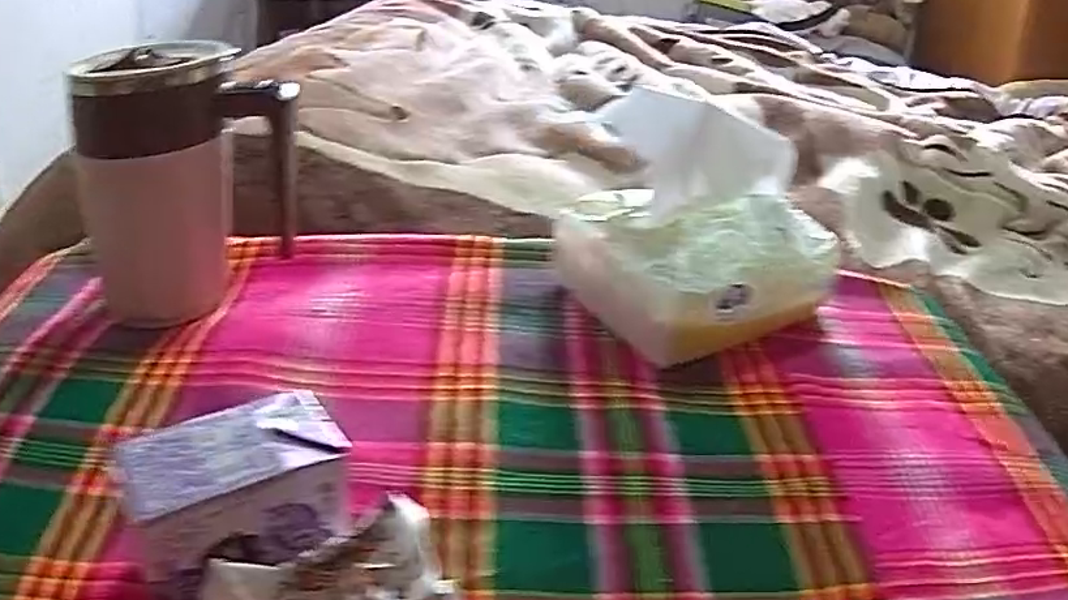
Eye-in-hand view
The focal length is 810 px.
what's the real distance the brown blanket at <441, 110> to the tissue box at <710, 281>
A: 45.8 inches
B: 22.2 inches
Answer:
B
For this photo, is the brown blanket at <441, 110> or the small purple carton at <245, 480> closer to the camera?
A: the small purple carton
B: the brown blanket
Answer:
A
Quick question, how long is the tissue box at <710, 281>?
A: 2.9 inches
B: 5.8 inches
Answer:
B
